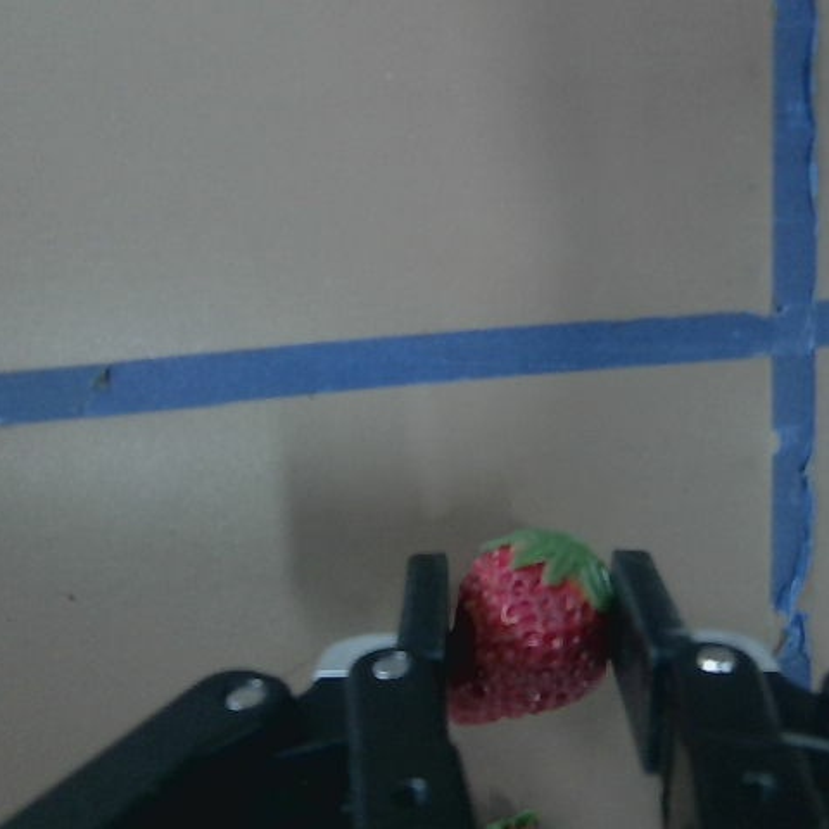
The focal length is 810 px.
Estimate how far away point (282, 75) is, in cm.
14.7
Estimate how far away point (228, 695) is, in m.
0.105
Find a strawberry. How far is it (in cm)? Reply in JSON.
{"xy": [531, 631], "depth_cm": 14.0}
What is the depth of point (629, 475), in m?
0.169
